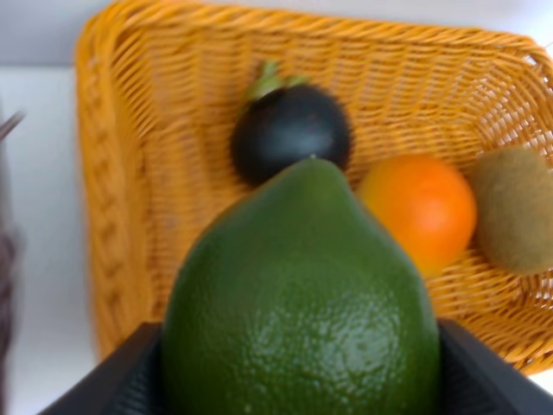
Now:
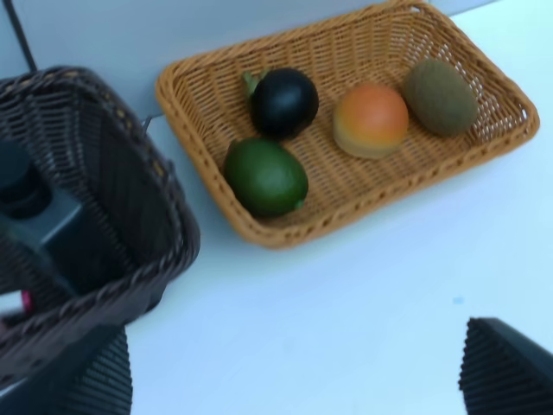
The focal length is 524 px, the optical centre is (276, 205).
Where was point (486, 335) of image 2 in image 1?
on the gripper
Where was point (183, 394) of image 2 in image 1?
out of view
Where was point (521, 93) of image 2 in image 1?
out of view
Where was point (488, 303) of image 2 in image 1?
out of view
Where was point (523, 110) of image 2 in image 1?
out of view
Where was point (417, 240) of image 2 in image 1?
out of view
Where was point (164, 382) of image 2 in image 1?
out of view
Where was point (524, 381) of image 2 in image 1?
on the gripper
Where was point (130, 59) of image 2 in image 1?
out of view
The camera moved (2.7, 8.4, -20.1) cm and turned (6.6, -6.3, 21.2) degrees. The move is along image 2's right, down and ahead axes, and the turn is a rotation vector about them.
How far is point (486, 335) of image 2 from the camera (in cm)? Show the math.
In image 1: it moves with the camera, so can't triangulate
Depth: about 10.8 cm
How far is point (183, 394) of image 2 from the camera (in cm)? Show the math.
In image 1: out of view, so can't triangulate
Depth: about 38.8 cm
